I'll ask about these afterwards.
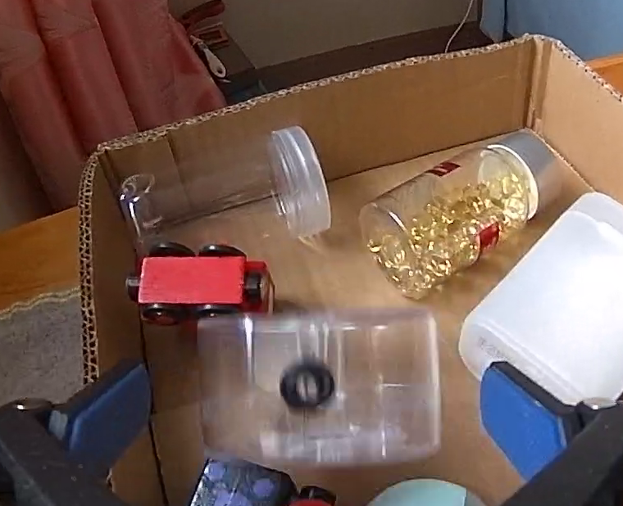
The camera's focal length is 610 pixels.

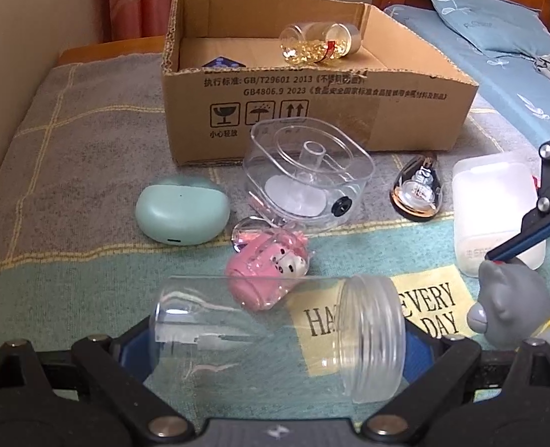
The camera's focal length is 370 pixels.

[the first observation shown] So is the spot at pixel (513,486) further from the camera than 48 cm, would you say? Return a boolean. false
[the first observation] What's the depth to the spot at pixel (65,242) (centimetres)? Depth: 34.8 cm.
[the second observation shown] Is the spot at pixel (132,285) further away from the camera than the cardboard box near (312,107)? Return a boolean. false
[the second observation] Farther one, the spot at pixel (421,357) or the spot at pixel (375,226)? That would be the spot at pixel (375,226).
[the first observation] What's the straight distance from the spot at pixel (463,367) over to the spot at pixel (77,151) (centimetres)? Around 52.7 cm, point to point.
